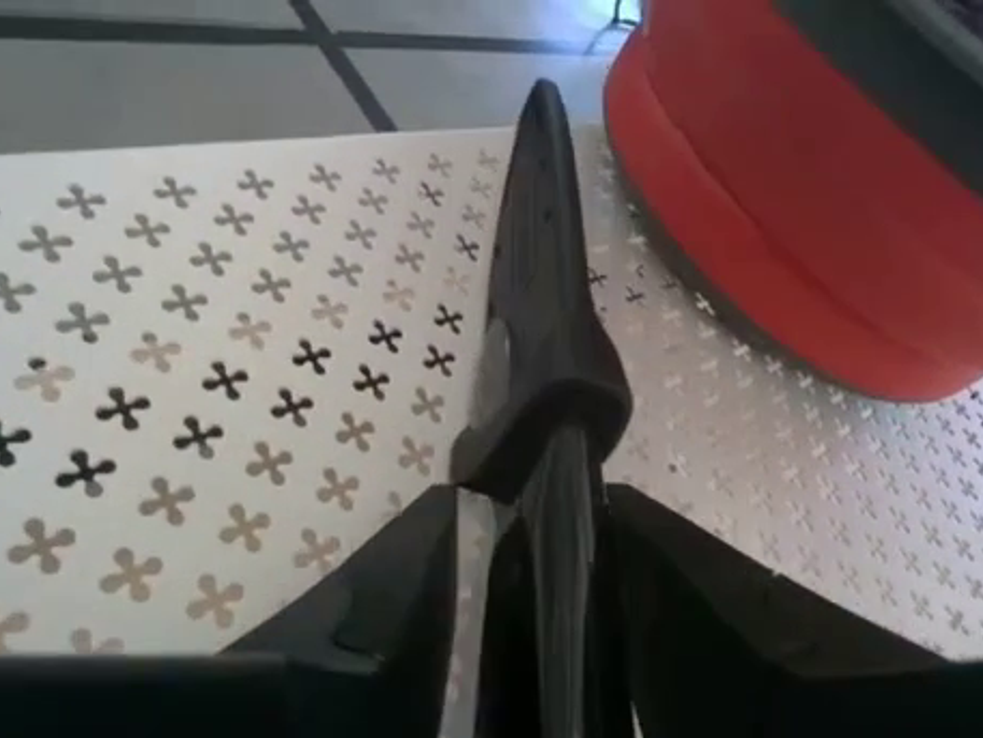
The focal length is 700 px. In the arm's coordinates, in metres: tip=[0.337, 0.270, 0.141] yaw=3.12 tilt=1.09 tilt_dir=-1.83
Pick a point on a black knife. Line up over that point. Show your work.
Black knife: pixel (547, 366)
Where the gripper would land: (540, 515)
Error right in the picture ≈ -0.009 m
Error up in the picture ≈ 0.012 m
Picture right, in the arm's axes = (cos(yaw), sin(yaw)) = (cos(3.12), sin(3.12)) = (-1.000, 0.022)
Picture up, in the arm's axes = (-sin(yaw), cos(yaw)) = (-0.022, -1.000)
Move = error right × picture right + error up × picture up = -0.009 × (-1.000, 0.022) + 0.012 × (-0.022, -1.000) = (0.009, -0.012) m
Goal = tip + move = (0.337, 0.270) + (0.009, -0.012) = (0.346, 0.258) m
Length of the move = √(0.009² + (-0.012)²) = 0.015 m
Lined up already (within 0.02 m)? 0.015 < 0.02, so yes
